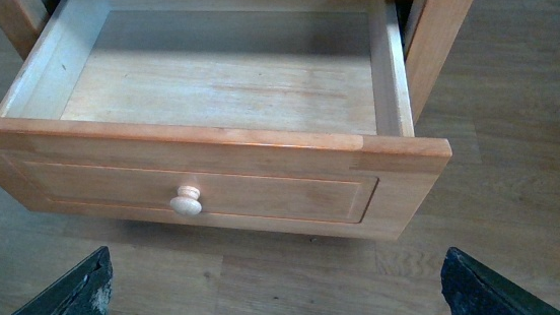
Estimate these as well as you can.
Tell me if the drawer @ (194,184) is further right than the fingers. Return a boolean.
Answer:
False
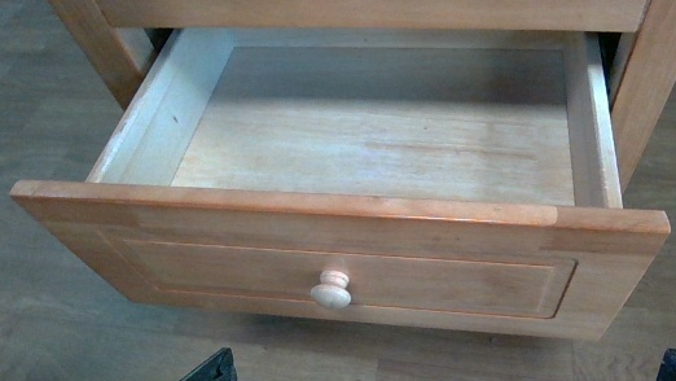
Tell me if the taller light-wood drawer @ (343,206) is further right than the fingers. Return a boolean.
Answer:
False
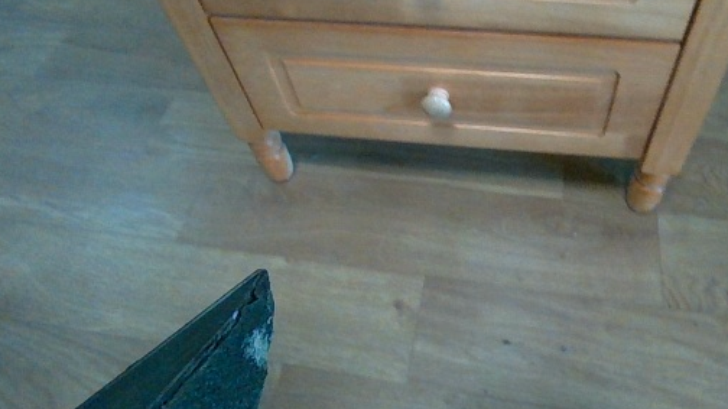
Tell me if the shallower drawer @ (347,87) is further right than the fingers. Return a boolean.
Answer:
False
